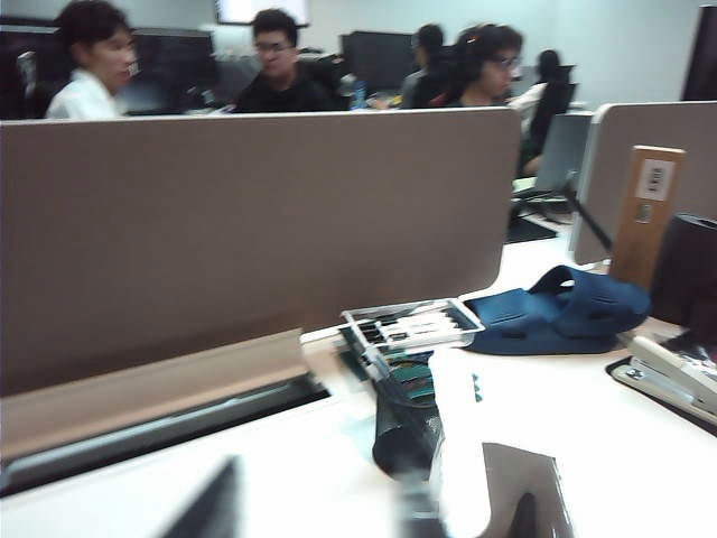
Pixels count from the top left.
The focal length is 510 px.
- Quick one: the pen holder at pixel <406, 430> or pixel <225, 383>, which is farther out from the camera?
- Pixel <225, 383>
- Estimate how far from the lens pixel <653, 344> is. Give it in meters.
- Approximately 0.690 m
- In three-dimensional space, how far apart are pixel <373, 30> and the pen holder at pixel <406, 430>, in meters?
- Approximately 3.722 m
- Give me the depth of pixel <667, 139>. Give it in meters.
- Approximately 0.997 m
